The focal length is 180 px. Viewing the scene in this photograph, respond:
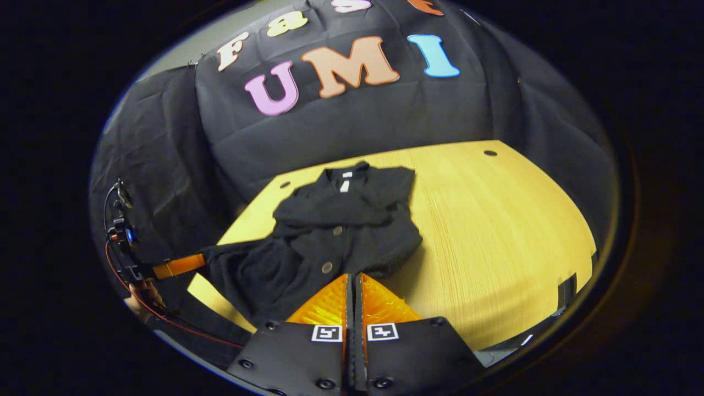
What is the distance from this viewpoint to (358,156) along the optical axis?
803 mm

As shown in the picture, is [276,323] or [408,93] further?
[408,93]

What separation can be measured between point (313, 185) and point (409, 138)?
1.543 feet

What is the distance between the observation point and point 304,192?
595 mm

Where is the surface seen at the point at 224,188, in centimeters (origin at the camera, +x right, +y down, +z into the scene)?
(-82.8, -20.1, 100.0)

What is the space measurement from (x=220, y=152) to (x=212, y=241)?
0.634 meters

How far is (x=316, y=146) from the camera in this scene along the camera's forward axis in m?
0.796

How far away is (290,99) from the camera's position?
63.8 centimetres

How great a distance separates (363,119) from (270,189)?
54.6cm

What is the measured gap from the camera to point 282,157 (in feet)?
2.850

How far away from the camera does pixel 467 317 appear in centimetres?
16.7

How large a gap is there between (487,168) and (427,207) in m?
0.301

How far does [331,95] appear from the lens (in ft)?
1.996

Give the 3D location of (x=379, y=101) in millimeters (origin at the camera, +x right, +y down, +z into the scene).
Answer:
(129, -527, 599)

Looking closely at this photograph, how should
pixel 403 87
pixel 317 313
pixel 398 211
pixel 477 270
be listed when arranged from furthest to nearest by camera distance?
pixel 403 87 > pixel 398 211 > pixel 477 270 > pixel 317 313

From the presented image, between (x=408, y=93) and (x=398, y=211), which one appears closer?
(x=398, y=211)

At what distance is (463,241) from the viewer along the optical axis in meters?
0.272

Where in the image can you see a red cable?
[167, 320]
